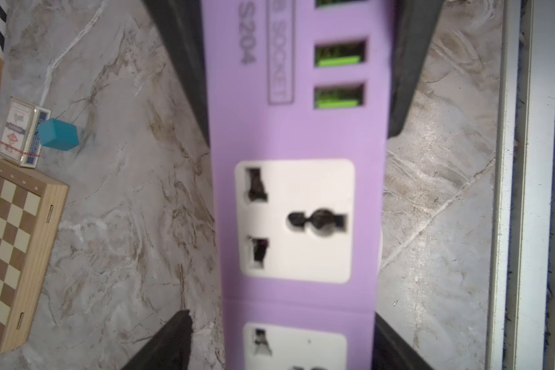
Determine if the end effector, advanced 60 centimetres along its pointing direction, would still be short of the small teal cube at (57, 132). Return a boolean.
false

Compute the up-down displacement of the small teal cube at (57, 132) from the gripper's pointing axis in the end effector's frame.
2.9 centimetres up

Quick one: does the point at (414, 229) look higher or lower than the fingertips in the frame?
higher

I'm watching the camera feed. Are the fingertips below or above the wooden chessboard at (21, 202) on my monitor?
below

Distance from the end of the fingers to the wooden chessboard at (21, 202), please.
41.1 centimetres

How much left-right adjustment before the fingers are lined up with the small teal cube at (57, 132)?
30.0 centimetres left

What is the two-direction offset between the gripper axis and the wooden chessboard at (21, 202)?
35.4 centimetres left, 5.2 centimetres down

